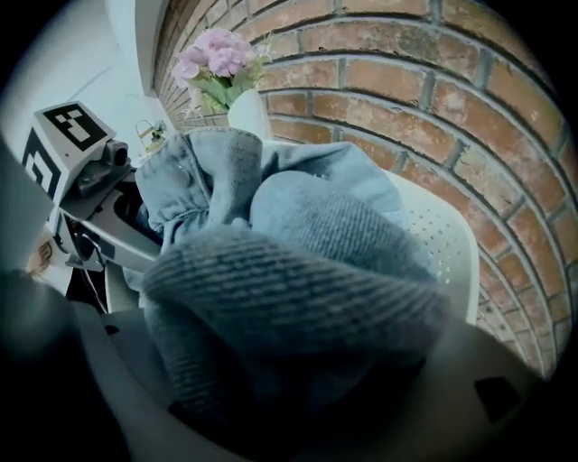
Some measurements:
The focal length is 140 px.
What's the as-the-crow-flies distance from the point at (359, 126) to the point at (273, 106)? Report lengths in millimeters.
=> 200 millimeters.
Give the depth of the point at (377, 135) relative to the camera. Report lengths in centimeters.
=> 15.3 centimeters.
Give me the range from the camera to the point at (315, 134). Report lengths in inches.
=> 9.1 inches.
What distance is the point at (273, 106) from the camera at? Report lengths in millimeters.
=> 242 millimeters.
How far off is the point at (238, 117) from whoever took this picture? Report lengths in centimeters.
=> 15.5 centimeters.
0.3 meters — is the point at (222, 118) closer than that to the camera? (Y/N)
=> N.
